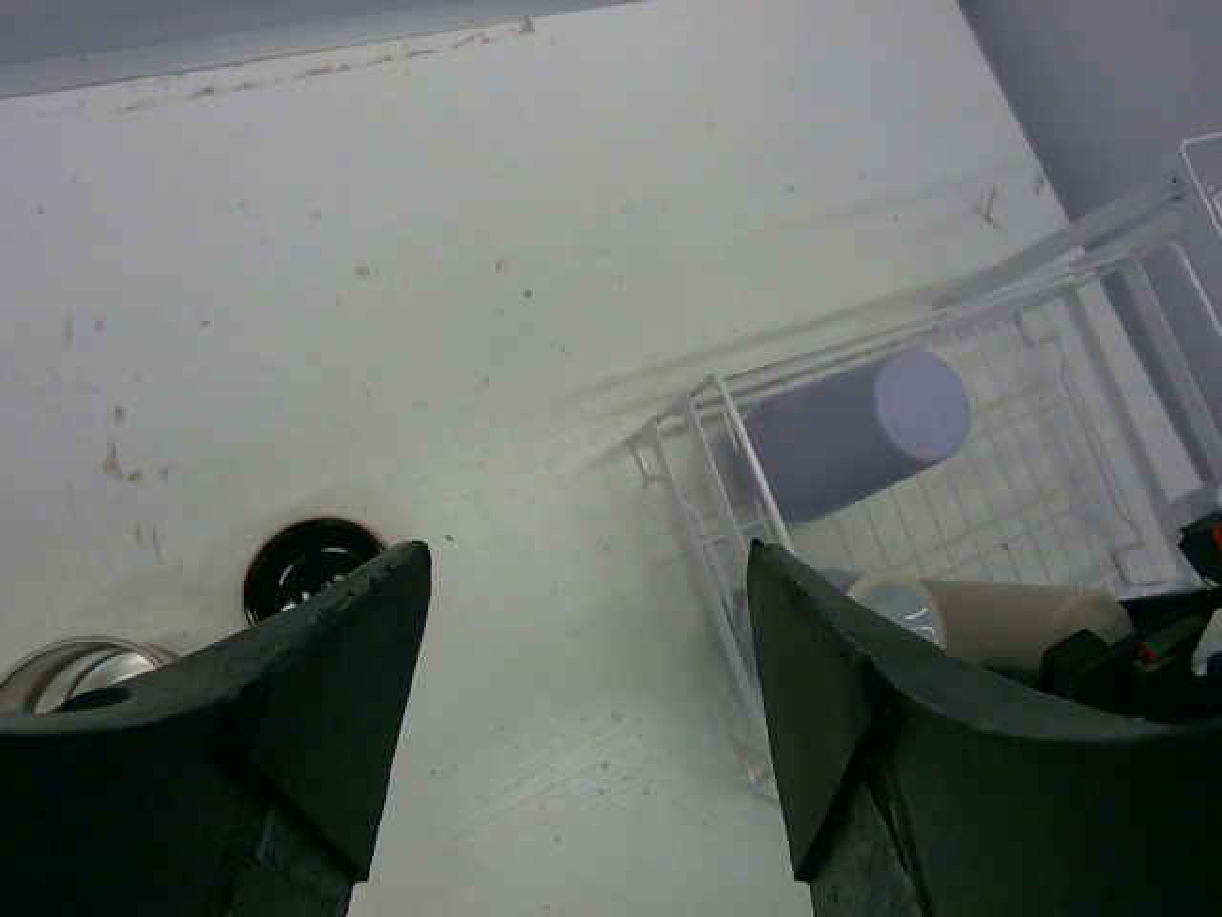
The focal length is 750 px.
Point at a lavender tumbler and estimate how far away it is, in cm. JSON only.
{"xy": [842, 438], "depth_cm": 39.9}
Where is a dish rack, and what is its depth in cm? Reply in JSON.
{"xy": [1054, 495], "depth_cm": 62.7}
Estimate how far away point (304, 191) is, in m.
0.478
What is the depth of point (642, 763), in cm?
47.2
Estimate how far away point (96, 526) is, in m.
0.404
